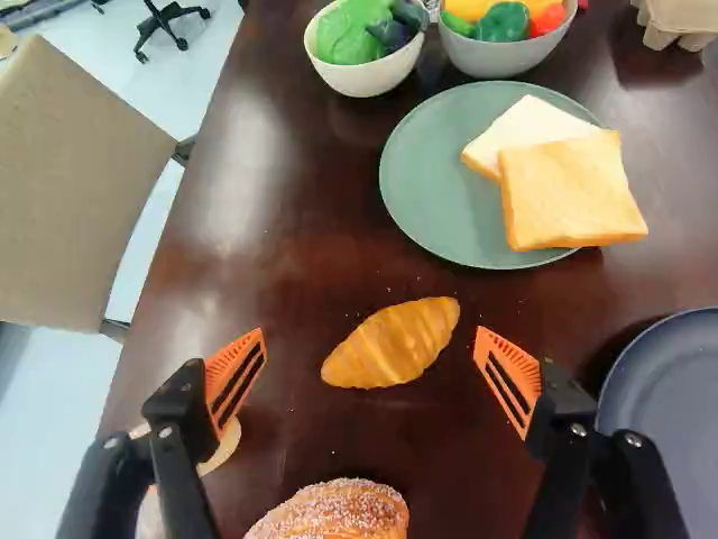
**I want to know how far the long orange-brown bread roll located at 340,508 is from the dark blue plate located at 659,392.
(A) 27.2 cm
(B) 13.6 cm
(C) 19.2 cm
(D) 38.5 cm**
(A)

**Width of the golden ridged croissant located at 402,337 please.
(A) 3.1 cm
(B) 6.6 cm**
(B)

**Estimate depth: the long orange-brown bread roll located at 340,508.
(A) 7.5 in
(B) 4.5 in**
(A)

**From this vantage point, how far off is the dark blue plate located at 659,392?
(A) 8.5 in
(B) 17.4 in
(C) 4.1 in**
(A)

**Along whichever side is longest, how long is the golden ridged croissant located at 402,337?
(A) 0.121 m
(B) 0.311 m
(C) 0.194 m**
(A)

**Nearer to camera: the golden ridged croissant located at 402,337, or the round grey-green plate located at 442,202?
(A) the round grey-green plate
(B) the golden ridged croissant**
(B)

